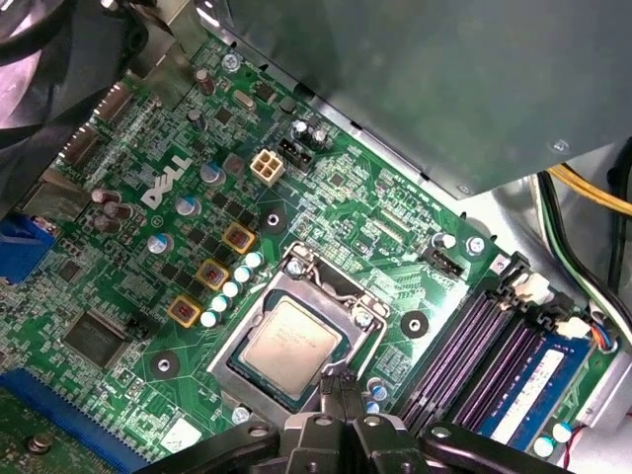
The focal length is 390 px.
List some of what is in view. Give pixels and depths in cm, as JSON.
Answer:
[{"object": "cpu", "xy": [291, 343], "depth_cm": 15.9}, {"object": "motherboard", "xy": [396, 217], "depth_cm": 16.9}]

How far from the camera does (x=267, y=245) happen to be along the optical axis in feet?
0.545

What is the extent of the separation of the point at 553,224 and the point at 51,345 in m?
0.214

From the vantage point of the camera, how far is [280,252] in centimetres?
16.6

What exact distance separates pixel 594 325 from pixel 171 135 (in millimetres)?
194

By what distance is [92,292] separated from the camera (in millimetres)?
161

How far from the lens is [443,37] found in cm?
9.8

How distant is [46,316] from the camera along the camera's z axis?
15.9 cm

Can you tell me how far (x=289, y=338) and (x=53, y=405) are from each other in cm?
9.5

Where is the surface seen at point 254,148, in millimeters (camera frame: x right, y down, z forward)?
(-27, -40, 168)

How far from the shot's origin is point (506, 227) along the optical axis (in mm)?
181

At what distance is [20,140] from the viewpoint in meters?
0.109

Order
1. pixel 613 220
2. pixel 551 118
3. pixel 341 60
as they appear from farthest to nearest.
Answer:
pixel 613 220, pixel 341 60, pixel 551 118

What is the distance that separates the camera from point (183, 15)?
14.6 cm

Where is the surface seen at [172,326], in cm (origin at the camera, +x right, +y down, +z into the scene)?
(-6.0, 3.5, 16.2)

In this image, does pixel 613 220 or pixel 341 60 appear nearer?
pixel 341 60

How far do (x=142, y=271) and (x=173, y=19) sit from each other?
99mm
